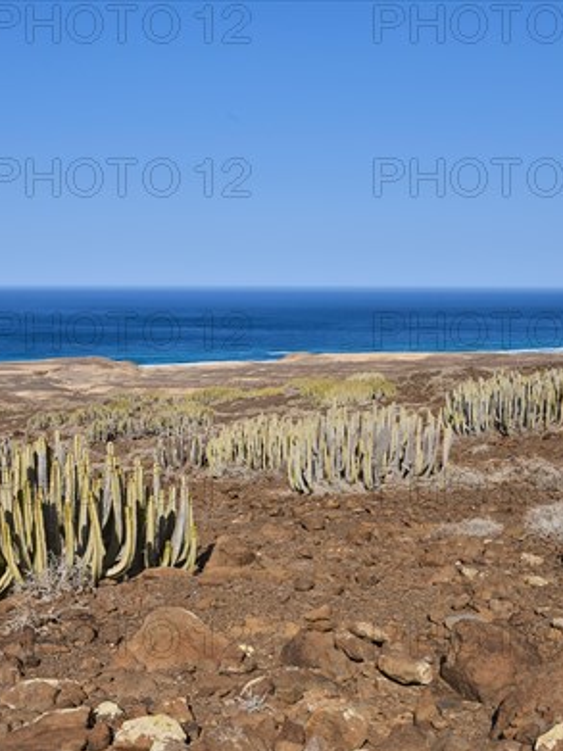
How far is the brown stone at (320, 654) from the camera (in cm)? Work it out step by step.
Endpoints: (280, 651), (352, 670)
True size ≈ 33.0 cm
Size in the image = sqrt((352 - 280)^2 + (670 - 651)^2) = 74 px
Focal length ≈ 940 px
Depth = focal length * true size / size in the image = 940 * 33.0 / 74 = 419.2 cm
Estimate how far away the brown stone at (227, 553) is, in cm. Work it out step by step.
Endpoints: (205, 563), (256, 560)
True size ≈ 32.7 cm
Size in the image = sqrt((256 - 205)^2 + (563 - 560)^2) = 51 px
Depth = focal length * true size / size in the image = 940 * 32.7 / 51 = 602.7 cm
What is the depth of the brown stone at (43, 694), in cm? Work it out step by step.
Endpoints: (0, 695), (86, 694)
True size ≈ 36.4 cm
Size in the image = sqrt((86 - 0)^2 + (695 - 694)^2) = 86 px
Depth = focal length * true size / size in the image = 940 * 36.4 / 86 = 397.9 cm
